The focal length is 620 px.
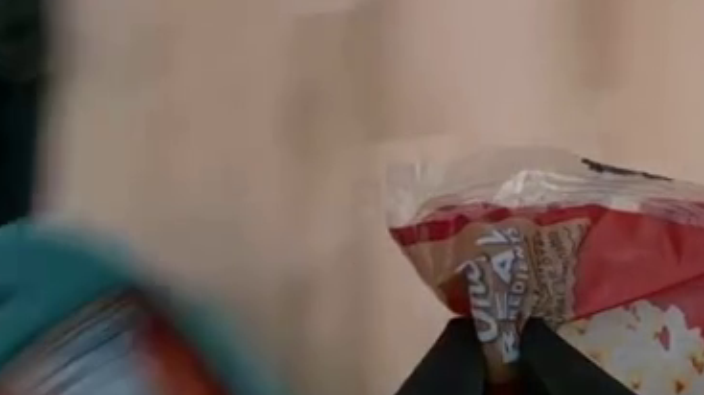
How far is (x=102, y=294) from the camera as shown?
0.30 metres

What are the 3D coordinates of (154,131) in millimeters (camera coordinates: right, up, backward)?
(-114, 38, -390)

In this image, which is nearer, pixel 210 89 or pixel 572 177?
pixel 572 177

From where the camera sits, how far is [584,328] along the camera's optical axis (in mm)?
110

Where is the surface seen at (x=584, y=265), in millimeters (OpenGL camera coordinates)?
(43, -13, -109)

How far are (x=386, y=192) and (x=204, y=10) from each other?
161 mm

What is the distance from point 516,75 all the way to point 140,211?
230 millimetres

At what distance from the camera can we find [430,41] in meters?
0.36

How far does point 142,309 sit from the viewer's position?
0.30m

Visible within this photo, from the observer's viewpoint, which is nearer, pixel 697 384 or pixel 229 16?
pixel 697 384

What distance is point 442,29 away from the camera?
1.173ft

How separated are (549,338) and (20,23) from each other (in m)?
0.41

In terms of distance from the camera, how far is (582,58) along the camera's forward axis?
0.34 meters

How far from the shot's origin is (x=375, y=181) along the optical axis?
13.82 inches

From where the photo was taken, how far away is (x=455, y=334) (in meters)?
0.09

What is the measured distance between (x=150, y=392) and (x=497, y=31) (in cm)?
25.8

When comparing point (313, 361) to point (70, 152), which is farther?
point (70, 152)
